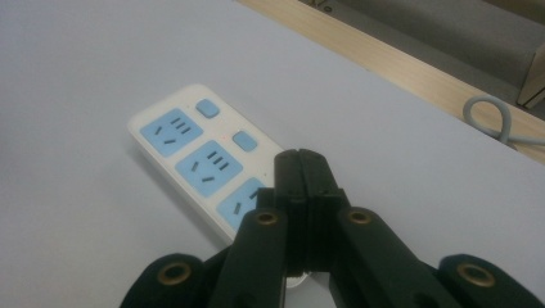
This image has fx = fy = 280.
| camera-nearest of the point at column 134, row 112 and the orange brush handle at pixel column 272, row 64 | can't see any orange brush handle |
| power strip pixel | column 193, row 154 |
